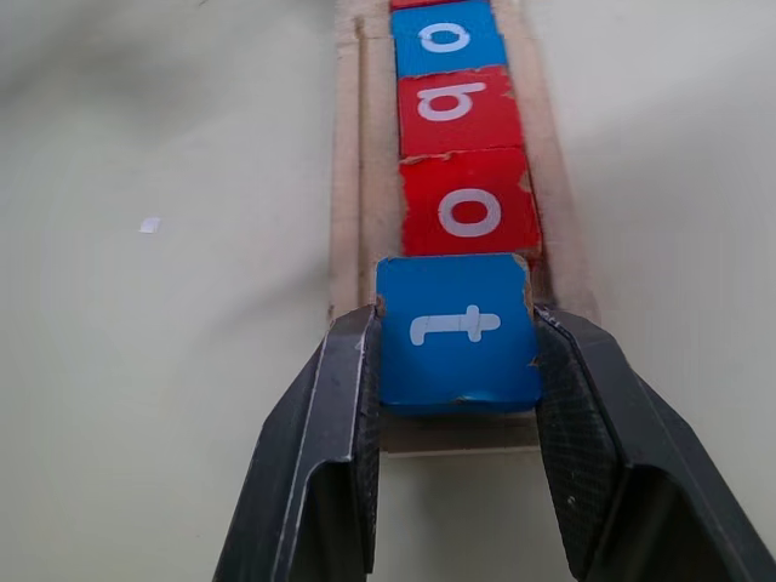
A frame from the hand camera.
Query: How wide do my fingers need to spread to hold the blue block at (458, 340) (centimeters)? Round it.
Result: 3 centimetres
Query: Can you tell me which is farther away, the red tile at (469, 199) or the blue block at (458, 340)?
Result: The red tile
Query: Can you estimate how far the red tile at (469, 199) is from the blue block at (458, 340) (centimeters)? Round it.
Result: 4 centimetres
